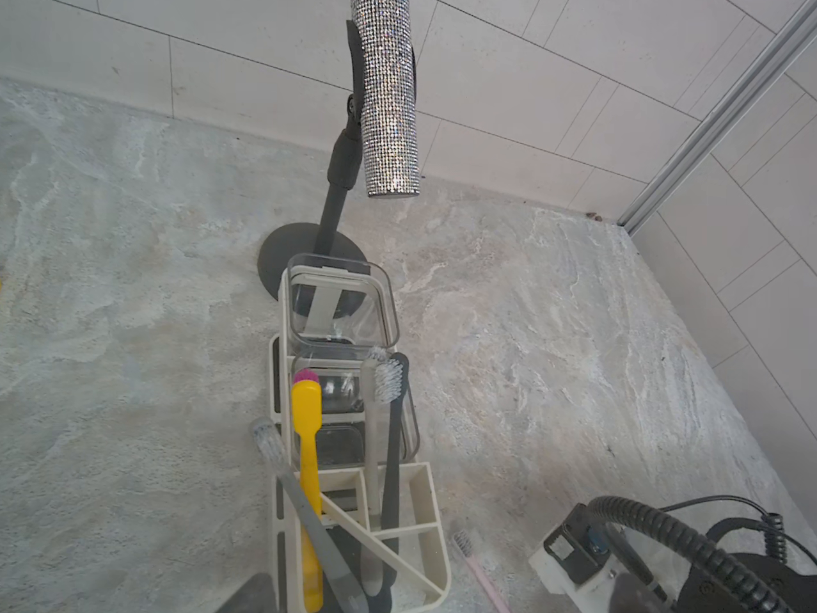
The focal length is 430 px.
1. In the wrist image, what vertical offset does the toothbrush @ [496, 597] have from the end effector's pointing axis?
235 millimetres down
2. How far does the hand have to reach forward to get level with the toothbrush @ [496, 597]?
156 millimetres
